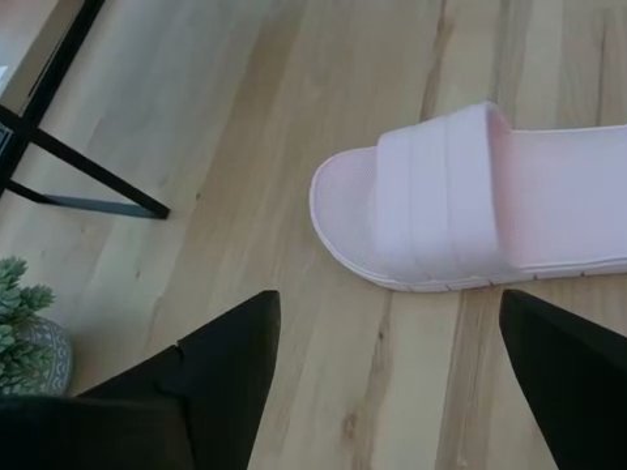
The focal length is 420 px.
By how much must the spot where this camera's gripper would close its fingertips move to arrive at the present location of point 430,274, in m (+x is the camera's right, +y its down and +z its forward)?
(0.045, 0.002, 0.126)

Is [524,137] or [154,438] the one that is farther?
[524,137]

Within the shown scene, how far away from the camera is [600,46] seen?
0.27 m

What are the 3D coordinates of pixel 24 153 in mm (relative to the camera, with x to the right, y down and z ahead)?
(-335, -95, 526)

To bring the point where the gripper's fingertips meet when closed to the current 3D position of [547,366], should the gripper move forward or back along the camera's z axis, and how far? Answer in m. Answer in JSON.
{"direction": "back", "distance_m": 0.027}

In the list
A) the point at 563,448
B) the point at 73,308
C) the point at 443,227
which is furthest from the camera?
the point at 73,308

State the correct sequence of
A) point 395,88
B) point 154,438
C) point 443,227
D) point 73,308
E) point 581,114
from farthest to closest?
point 73,308, point 395,88, point 581,114, point 443,227, point 154,438

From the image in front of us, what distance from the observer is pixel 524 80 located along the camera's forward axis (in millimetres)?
281

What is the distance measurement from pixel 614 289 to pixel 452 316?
8.7 cm

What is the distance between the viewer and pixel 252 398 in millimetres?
86

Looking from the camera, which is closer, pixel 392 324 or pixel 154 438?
pixel 154 438

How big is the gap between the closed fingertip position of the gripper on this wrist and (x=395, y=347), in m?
0.15

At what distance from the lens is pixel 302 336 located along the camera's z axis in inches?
11.05

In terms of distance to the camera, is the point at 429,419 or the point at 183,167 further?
the point at 183,167

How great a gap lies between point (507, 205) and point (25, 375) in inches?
13.05

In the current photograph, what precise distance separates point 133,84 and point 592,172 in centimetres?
46.3

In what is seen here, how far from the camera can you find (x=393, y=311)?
260 mm

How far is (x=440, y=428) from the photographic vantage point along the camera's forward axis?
0.22 metres

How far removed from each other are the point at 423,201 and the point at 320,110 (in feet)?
0.54

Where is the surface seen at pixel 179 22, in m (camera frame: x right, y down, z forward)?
(-0.152, -0.244, 0.501)

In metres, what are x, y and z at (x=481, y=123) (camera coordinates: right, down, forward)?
(0.090, -0.060, 0.218)

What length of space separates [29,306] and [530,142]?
0.36 meters

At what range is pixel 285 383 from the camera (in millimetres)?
273

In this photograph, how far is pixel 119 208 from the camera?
410 mm

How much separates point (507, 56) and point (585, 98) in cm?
6.6

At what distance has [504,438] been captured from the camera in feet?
0.68

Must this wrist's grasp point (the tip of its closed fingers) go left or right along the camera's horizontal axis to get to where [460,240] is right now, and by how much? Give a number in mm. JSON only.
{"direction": "right", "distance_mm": 54}
